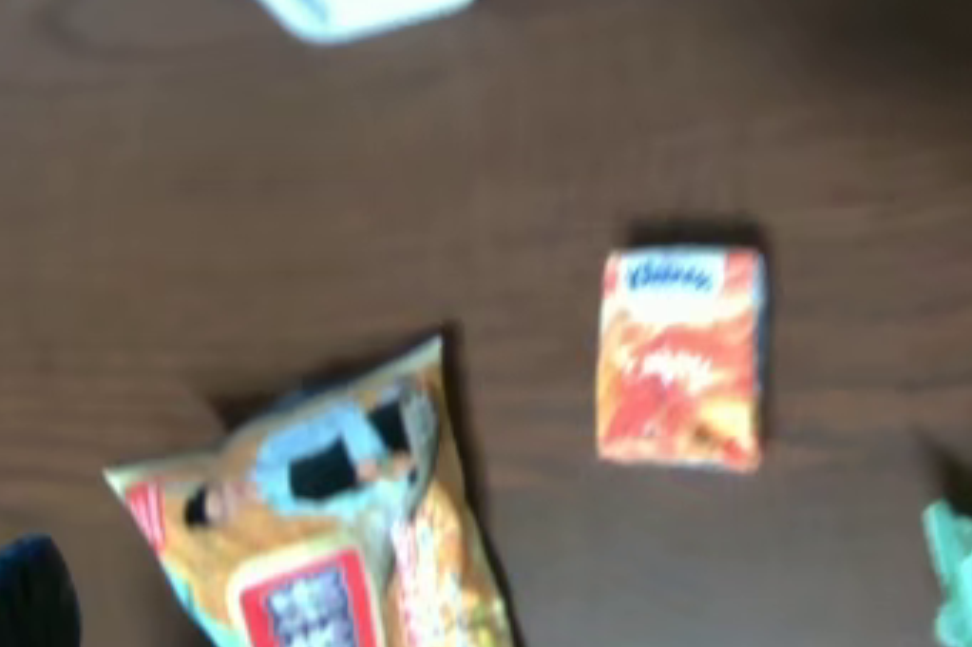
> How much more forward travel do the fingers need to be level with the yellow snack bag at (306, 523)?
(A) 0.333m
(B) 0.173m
B
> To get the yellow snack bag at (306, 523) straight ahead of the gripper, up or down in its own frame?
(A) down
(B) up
A
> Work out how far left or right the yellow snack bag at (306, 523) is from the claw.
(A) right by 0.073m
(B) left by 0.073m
B
